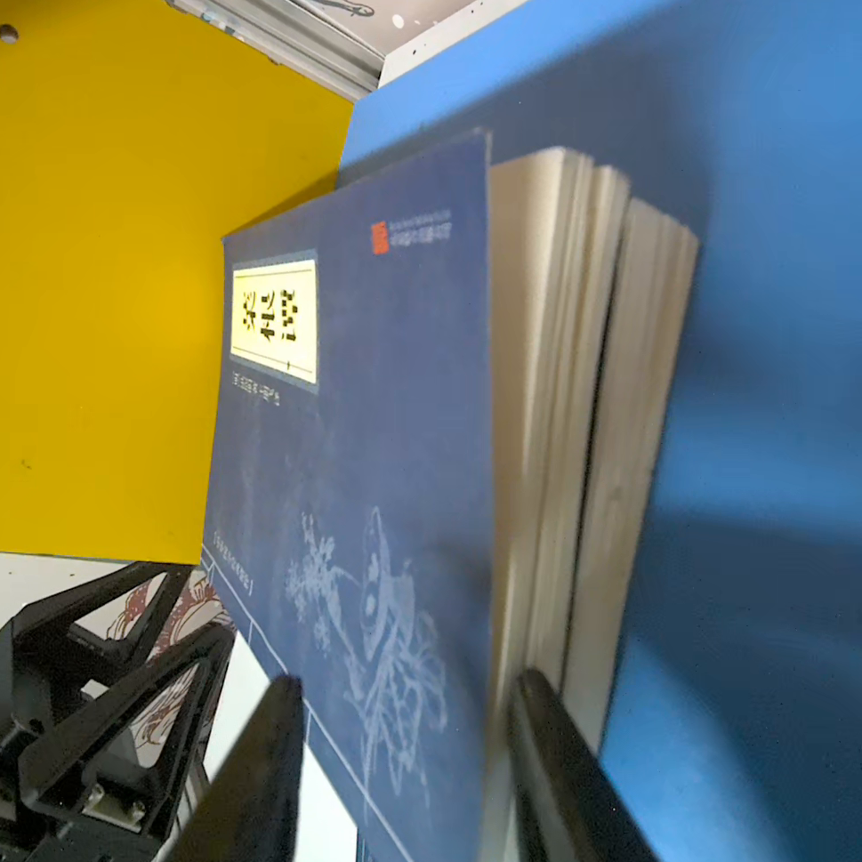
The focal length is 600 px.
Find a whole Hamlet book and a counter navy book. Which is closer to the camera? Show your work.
Whole Hamlet book: pixel (452, 310), depth ≈ 9.8 cm
Counter navy book: pixel (346, 548), depth ≈ 13.2 cm
Depths: 9.8 < 13.2
Closer: whole Hamlet book
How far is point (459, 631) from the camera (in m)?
0.094
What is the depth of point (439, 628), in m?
0.099
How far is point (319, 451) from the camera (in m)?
0.149
